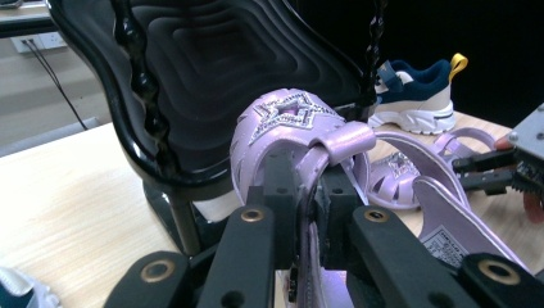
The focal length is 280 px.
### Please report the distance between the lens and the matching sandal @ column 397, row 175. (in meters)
0.299 m

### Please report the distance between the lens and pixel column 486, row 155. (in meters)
0.271 m

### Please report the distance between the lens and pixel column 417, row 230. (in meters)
0.289 m

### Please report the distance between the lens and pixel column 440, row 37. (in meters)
0.912 m

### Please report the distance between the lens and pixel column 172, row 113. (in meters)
0.247 m

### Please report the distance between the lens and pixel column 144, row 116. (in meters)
0.178 m

